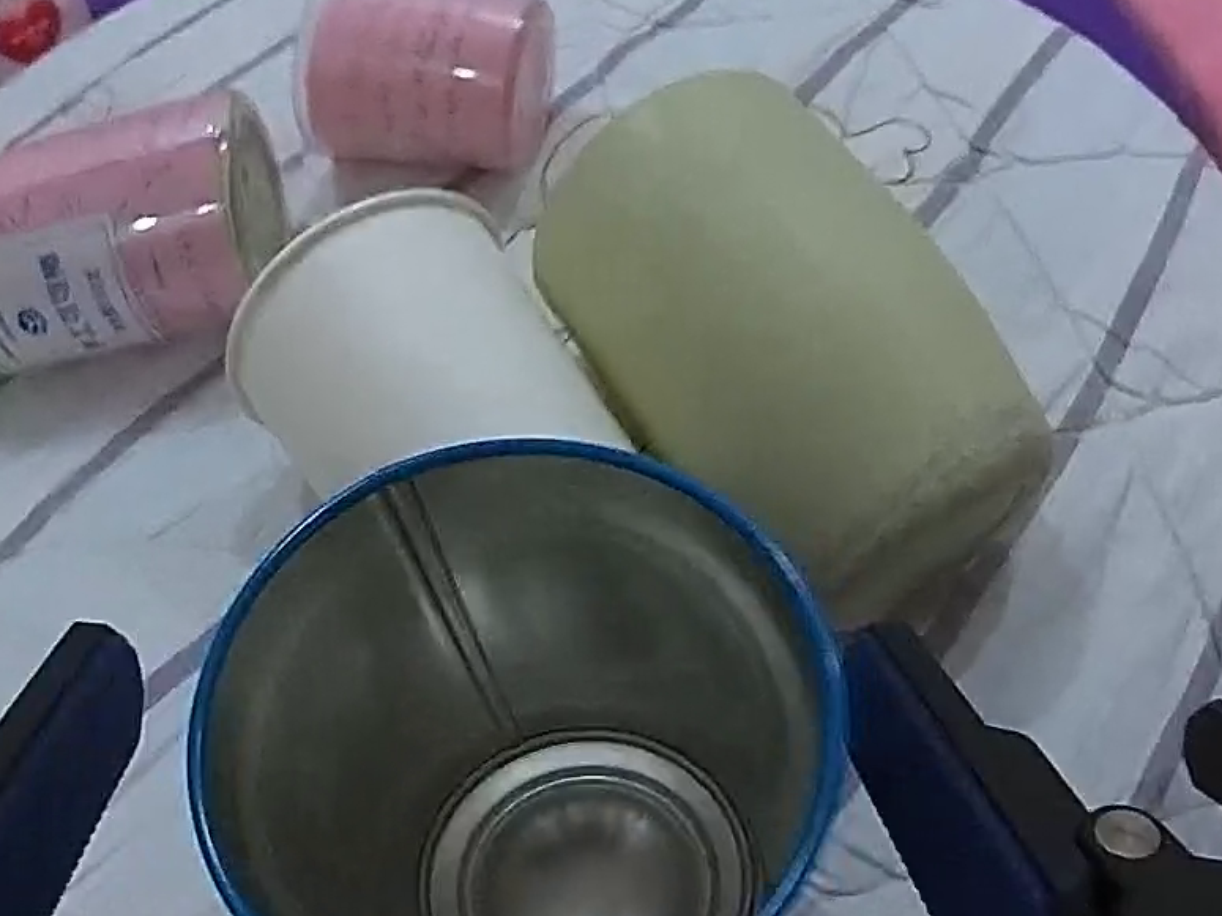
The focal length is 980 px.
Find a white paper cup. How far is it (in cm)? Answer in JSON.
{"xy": [396, 341], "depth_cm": 18.9}
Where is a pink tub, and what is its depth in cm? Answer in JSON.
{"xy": [428, 81], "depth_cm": 27.6}
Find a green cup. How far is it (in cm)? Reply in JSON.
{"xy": [774, 309], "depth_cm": 17.2}
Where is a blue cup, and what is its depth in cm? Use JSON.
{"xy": [517, 751], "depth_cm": 13.9}
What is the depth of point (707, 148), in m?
0.190
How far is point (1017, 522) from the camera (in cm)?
19.6
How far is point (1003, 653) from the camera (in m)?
0.178
